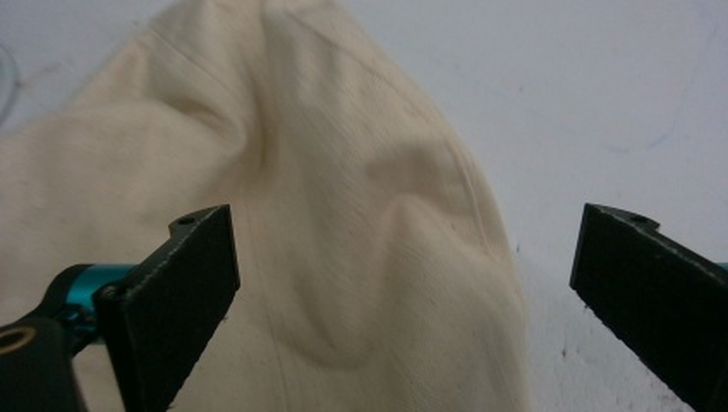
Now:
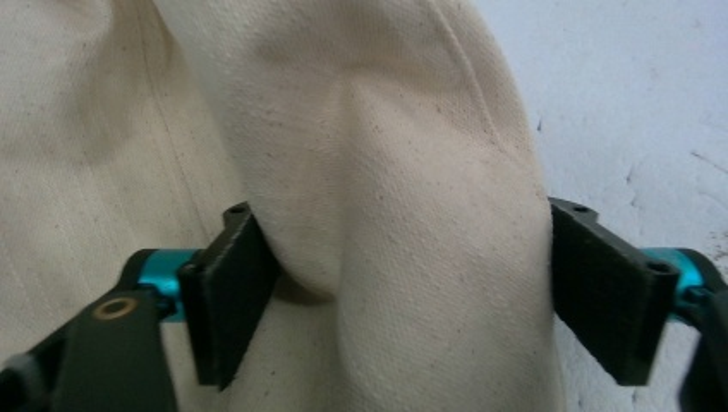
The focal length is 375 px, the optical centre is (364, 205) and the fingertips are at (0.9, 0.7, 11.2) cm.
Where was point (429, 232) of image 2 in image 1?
[455, 300]
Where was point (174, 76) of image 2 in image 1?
[260, 184]
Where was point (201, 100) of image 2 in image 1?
[275, 202]
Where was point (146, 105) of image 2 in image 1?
[240, 201]
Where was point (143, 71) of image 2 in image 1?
[245, 178]
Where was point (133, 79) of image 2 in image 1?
[238, 182]
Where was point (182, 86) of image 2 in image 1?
[264, 192]
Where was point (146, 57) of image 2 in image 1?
[250, 169]
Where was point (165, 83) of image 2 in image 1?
[254, 188]
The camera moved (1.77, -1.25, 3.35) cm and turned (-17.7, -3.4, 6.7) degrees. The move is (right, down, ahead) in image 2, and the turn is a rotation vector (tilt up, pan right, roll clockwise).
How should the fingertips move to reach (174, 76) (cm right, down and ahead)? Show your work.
In image 1: (260, 184)
Lens distortion: small
Corrected for the turn = (260, 184) rotated by (17.7, 3.4, -6.7) degrees = (269, 75)
Disparity in x = 269 - 174 = 95 px
Pixels from centre = 269 - 364 = -95 px
Depth = (focal length * move right - pixels from centre * move ahead) / disparity = (375 * 1.77 - (-95) * 3.35) / 95 = (663.75 - (-318.25)) / 95 = 982 / 95 = 10.3 cm
Right of the camera = (x - centre x) * depth / focal length = (174 - 364) * 10.3 / 375 = -5.2 cm
Down from the camera = (y - centre y) * depth / focal length = (76 - 205) * 10.3 / 375 = -3.5 cm
From the fingertips = (right, down, depth) - fingertips = (-5.2, -3.5, 10.3) - (0.9, 0.7, 11.2) = (-6.1, -4.2, -0.9) cm
Between the fingers? no
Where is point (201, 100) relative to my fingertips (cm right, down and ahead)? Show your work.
In image 1: (275, 202)
Lens distortion: small
Corrected for the turn = (275, 202) rotated by (17.7, 3.4, -6.7) degrees = (288, 93)
Disparity in x = 288 - 201 = 87 px
Pixels from centre = 288 - 364 = -76 px
Depth = (focal length * move right - pixels from centre * move ahead) / disparity = (375 * 1.77 - (-76) * 3.35) / 87 = (663.75 - (-254.6)) / 87 = 918.35 / 87 = 10.6 cm
Right of the camera = (x - centre x) * depth / focal length = (201 - 364) * 10.6 / 375 = -4.6 cm
Down from the camera = (y - centre y) * depth / focal length = (100 - 205) * 10.6 / 375 = -3.0 cm
From the fingertips = (right, down, depth) - fingertips = (-4.6, -3.0, 10.6) - (0.9, 0.7, 11.2) = (-5.5, -3.7, -0.6) cm
Between the fingers? no
